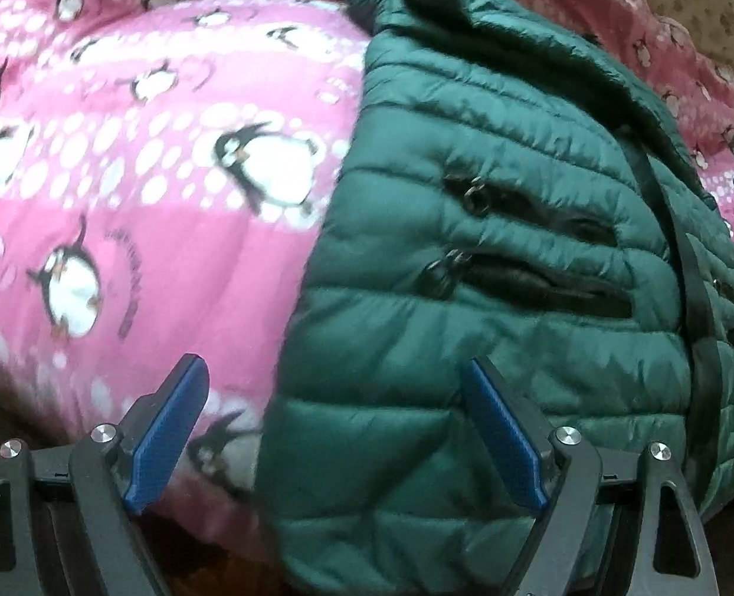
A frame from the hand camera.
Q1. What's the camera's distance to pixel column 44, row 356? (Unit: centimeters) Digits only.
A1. 11.5

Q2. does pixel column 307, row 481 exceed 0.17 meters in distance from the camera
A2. No

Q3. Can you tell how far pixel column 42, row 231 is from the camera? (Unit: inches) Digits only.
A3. 5.0

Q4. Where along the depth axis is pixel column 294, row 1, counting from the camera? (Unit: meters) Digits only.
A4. 0.289

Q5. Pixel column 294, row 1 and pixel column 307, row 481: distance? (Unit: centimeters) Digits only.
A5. 42.2

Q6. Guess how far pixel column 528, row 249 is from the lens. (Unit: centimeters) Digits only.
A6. 15.4

